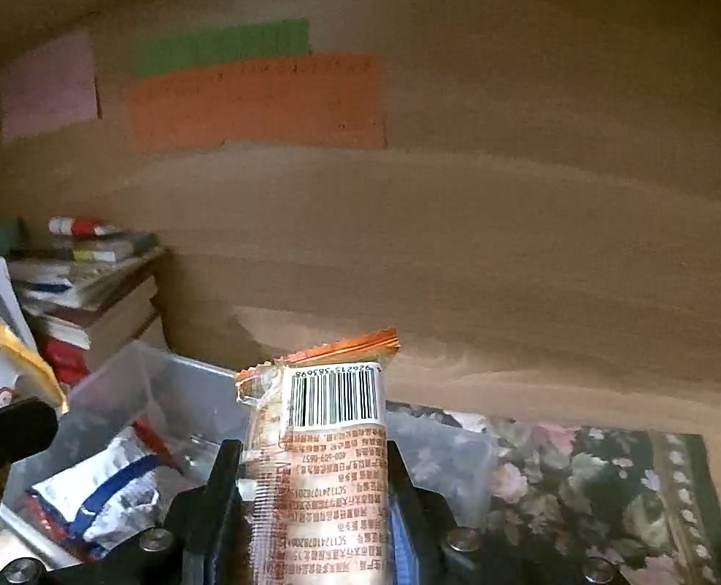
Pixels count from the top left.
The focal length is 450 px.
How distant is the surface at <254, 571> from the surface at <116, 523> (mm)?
168
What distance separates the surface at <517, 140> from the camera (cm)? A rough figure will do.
26
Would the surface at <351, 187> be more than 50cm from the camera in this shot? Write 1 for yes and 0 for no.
0
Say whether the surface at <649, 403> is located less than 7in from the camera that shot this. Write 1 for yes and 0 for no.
0
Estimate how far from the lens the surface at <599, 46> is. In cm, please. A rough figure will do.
22
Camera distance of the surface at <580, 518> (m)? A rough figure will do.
0.25
